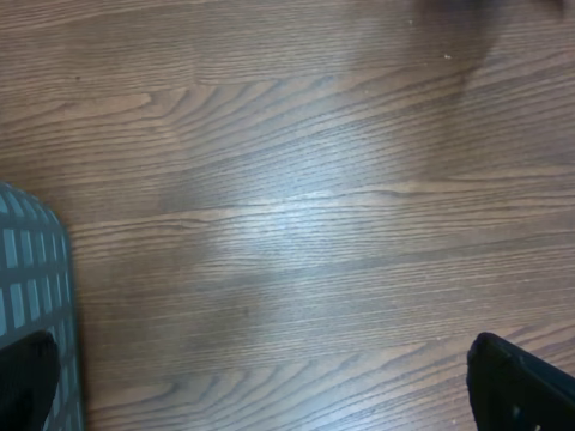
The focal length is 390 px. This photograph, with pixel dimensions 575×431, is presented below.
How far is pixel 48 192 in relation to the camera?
0.364m

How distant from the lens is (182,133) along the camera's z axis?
0.385 metres

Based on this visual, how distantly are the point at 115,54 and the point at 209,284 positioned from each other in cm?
25.1

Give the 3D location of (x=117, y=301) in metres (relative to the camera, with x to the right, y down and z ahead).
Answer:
(-0.166, 0.084, 0.367)

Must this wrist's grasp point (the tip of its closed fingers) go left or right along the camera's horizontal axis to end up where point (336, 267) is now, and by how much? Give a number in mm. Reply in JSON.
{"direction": "right", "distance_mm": 56}

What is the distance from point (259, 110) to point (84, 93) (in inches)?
6.94

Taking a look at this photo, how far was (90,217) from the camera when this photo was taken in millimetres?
368

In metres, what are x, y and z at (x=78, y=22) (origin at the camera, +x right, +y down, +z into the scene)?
(-0.212, -0.197, 0.377)

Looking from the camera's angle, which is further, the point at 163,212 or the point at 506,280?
the point at 506,280

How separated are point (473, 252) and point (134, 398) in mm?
371

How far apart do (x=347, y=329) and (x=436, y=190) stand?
17.0cm

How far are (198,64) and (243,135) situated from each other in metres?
0.088

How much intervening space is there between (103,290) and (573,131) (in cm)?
51.9

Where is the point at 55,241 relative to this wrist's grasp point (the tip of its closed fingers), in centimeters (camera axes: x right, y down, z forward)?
(-19.2, -1.2, 22.5)

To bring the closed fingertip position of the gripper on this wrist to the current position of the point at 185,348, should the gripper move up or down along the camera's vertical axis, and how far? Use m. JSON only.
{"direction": "down", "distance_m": 0.097}

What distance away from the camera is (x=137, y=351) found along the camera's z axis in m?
0.367

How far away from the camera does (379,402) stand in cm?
39.4

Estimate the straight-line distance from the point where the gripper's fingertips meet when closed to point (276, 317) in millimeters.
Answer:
299

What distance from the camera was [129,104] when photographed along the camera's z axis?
0.379 meters

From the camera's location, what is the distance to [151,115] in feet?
1.252

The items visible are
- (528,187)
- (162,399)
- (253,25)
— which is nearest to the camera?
(162,399)

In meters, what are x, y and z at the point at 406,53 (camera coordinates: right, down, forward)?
(0.125, -0.172, 0.421)

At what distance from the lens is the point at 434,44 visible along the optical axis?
16.75 inches

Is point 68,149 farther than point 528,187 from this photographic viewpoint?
No

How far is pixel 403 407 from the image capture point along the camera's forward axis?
1.302 ft

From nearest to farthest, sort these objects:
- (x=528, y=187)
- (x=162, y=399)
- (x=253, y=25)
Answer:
(x=162, y=399), (x=253, y=25), (x=528, y=187)
